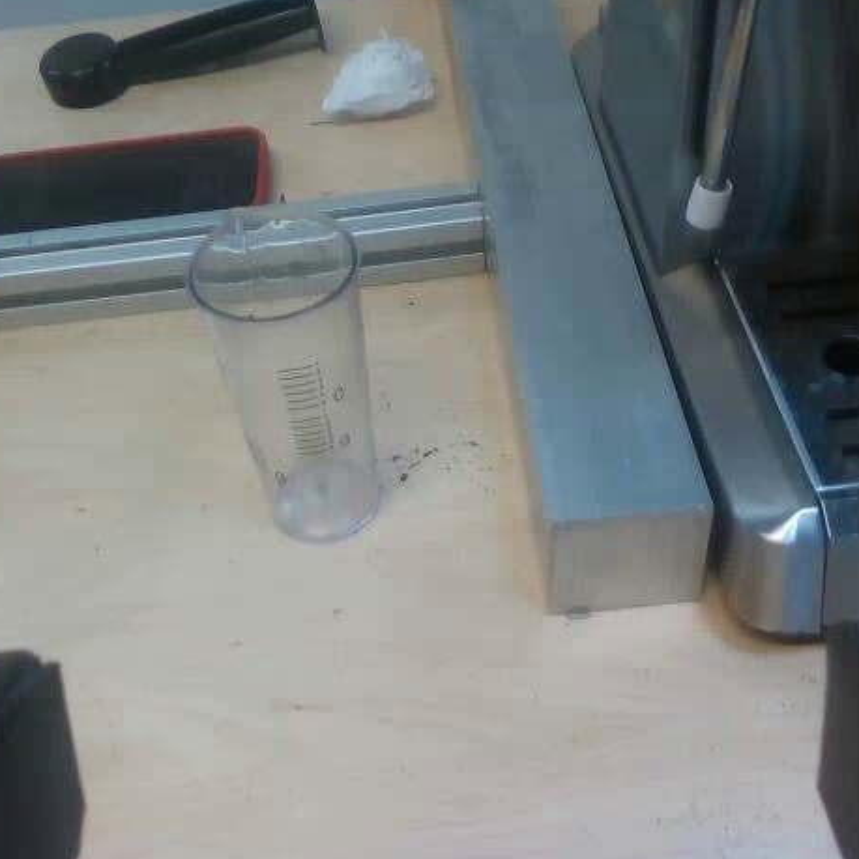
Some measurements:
The distance from the metal bar seen at (571, 298) to the aluminium rail seen at (75, 261) is 219 millimetres.
A grasp on the crumpled white tissue seen at (380, 75) requires a jaw opening of about 53 millimetres.
The aluminium rail seen at (75, 261) is at a depth of 490 millimetres.
The distance from the camera to the espresso machine seen at (813, 111) comes out to 371 millimetres.
Along the camera's viewing axis, the metal bar seen at (571, 298) is 411 millimetres out.
